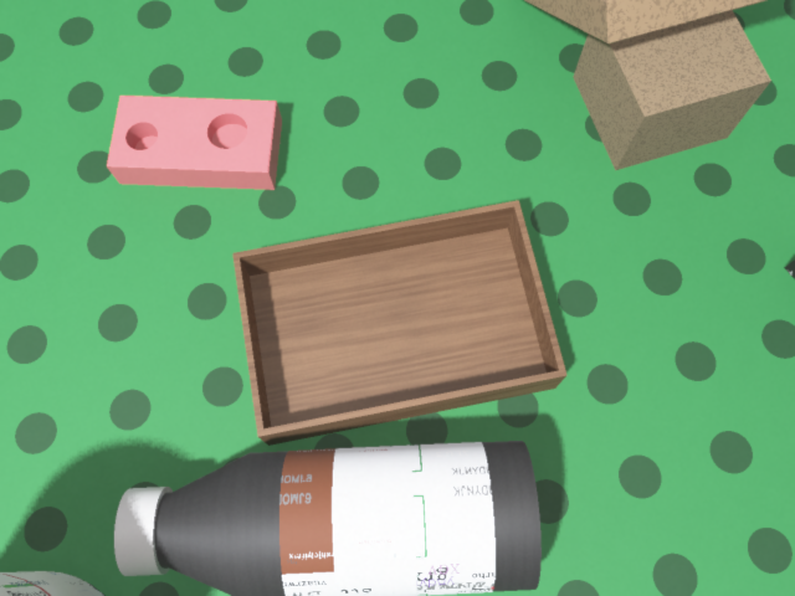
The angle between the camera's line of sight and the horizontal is 71 degrees.
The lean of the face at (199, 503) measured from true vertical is 57 degrees.
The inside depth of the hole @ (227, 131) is 0.3in.
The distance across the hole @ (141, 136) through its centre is 0.6in.
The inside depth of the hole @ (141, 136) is 0.5in.
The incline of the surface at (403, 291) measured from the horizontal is 0 degrees.
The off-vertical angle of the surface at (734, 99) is 0 degrees.
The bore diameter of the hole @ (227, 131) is 0.7in.
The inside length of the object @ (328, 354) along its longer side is 4.5in.
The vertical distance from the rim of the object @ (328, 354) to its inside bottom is 0.8in.
